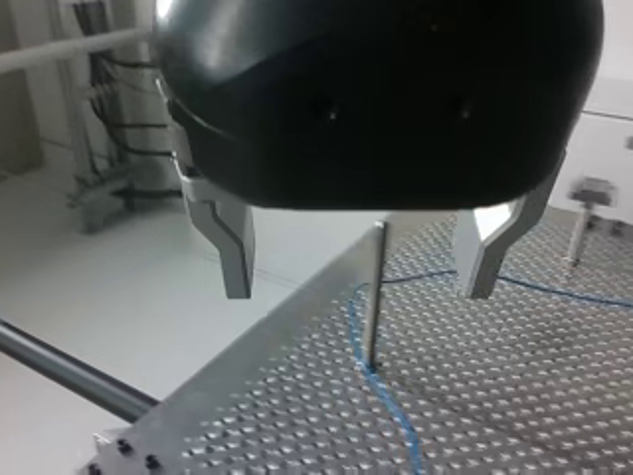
Estimate how far from the lens the point at x=194, y=299 is. Answer in meters. Round it. Reply in plain English. Answer: From the lens, the point at x=194, y=299 is about 1.9 m away.
0.83 m: is the point at x=226, y=426 farther than that from the camera? Reply YES or NO. Answer: NO
How far away from the viewer does the point at x=184, y=361 sit? Answer in meters. Round it. Reply in plain English. Answer: The distance between the lens and the point at x=184, y=361 is 1.6 m.
I need to know: is the point at x=32, y=309 nearer the camera than the point at x=570, y=280 is? Reply YES or NO. Answer: NO
